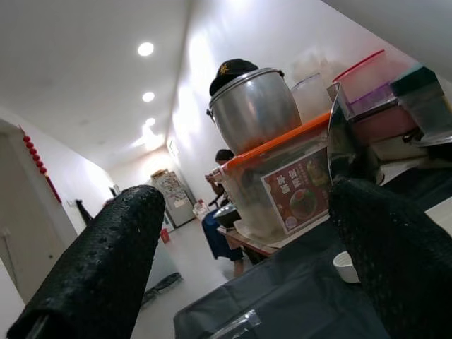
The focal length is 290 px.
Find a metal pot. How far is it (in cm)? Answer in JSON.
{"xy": [254, 106], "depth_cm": 100.0}
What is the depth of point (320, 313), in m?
0.487
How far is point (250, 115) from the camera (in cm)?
100.6
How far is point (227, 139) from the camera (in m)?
1.100
